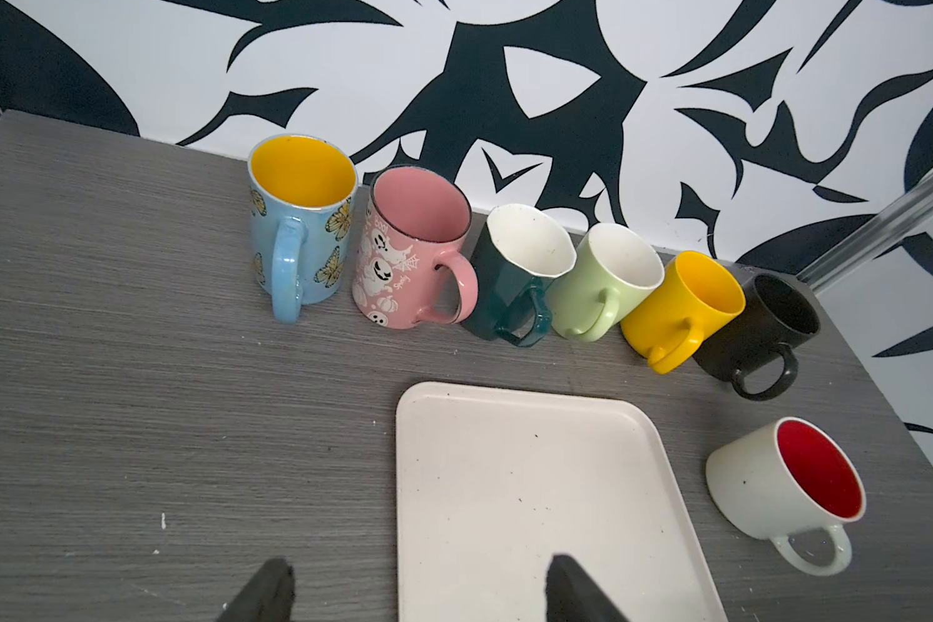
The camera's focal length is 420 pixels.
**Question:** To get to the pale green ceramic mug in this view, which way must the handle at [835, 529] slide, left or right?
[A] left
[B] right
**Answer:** A

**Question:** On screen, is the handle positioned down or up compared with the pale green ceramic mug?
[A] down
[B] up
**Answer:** A

